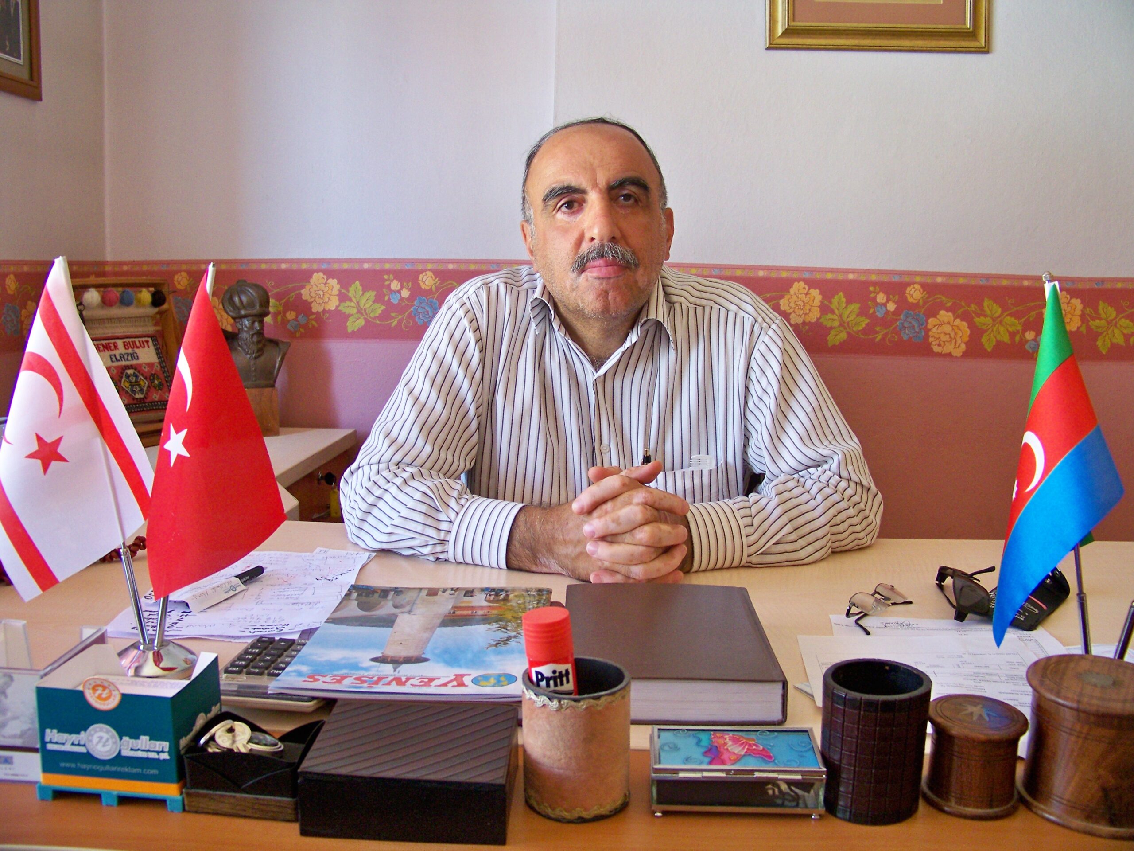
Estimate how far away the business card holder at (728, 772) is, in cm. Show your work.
Edge pixels: (651, 770), (825, 772)
True span ≈ 11.4 cm
Span in the image = sqrt((825 - 651)^2 + (772 - 770)^2) = 174 px
Focal length ≈ 1080 px
Depth = focal length * true span / span in the image = 1080 * 11.4 / 174 = 70.8 cm
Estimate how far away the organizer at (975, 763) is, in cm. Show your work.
Edge pixels: (975, 694), (975, 818)
True span ≈ 8.0 cm
Span in the image = 818 - 694 = 124 px
Depth = focal length * true span / span in the image = 1080 * 8.0 / 124 = 69.7 cm
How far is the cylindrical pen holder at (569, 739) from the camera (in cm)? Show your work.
Edge pixels: (577, 656), (577, 821)
True span ≈ 10.6 cm
Span in the image = 821 - 656 = 165 px
Depth = focal length * true span / span in the image = 1080 * 10.6 / 165 = 69.4 cm
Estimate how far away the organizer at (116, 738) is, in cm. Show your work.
Edge pixels: (37, 709), (220, 709)
True span ≈ 13.1 cm
Span in the image = 220 - 37 = 183 px
Depth = focal length * true span / span in the image = 1080 * 13.1 / 183 = 77.3 cm
